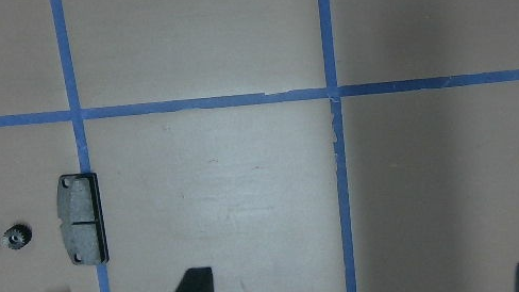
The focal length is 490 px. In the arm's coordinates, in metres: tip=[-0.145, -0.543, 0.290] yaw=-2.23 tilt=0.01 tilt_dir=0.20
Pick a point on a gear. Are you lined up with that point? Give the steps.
Gear: pixel (18, 234)
Where the gripper would land: (341, 126)
Offset right in the picture ≈ -0.309 m
Offset up in the picture ≈ -0.098 m
Picture right, in the arm's axes = (cos(yaw), sin(yaw)) = (cos(-2.23), sin(-2.23)) = (-0.612, -0.790)
Picture up, in the arm's axes = (-sin(yaw), cos(yaw)) = (0.790, -0.612)
Move = offset right × picture right + offset up × picture up = -0.309 × (-0.612, -0.790) + (-0.098) × (0.790, -0.612) = (0.112, 0.304) m
Goal = tip + move = (-0.145, -0.543) + (0.112, 0.304) = (-0.033, -0.239) m
Length of the move = √(0.112² + 0.304²) = 0.324 m
Lined up (within 0.02 m)? 0.324 ≥ 0.02, so no
